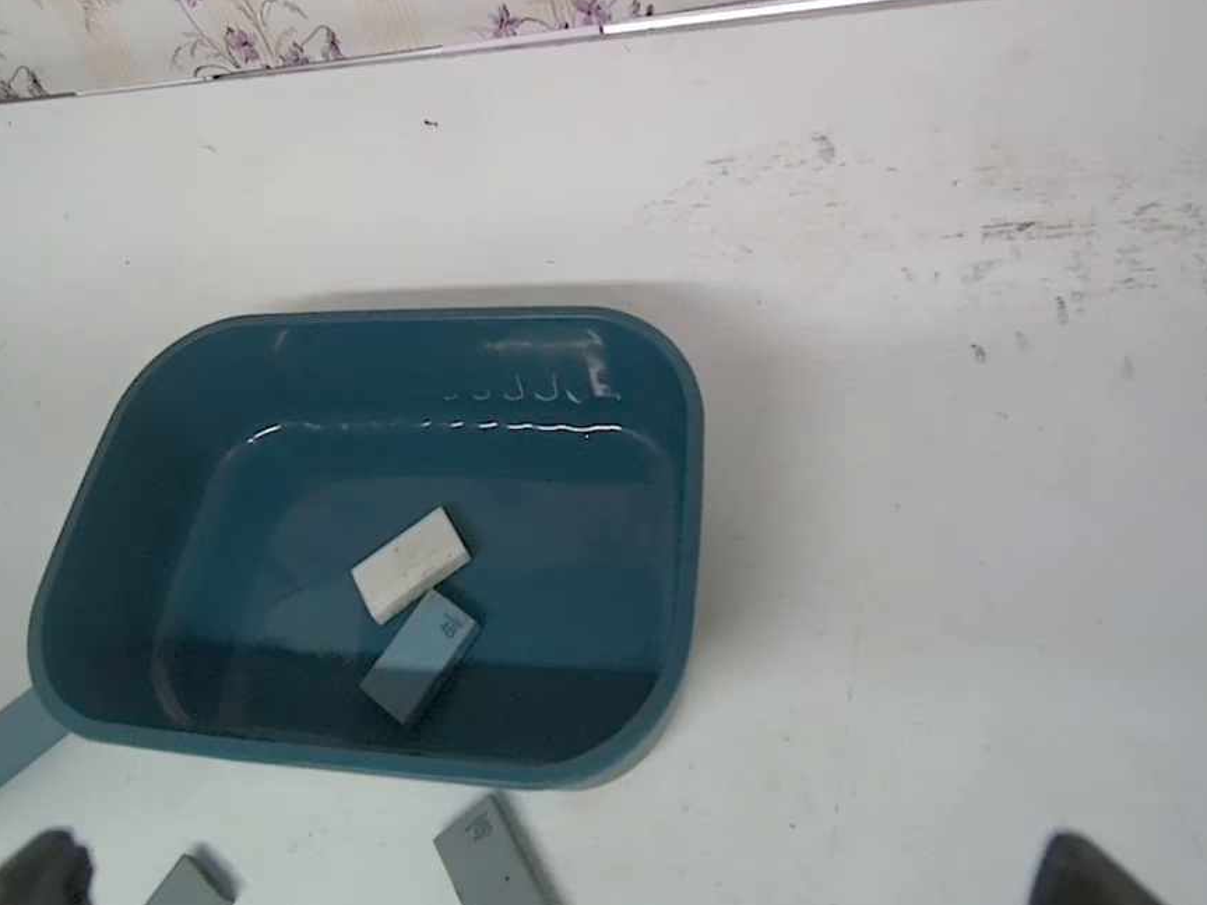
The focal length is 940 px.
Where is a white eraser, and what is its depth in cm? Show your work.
Position in the image: (407, 569)
Edge pixels: (363, 600), (455, 532)
Size in the image = √((455 - 363)² + (600 - 532)²) = 114 px
Real size ≈ 4.5 cm
Depth = focal length · real size / size in the image = 940 · 4.5 / 114 = 37.1 cm
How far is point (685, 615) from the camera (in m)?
0.30
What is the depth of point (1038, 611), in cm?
33.5
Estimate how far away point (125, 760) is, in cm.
38.2
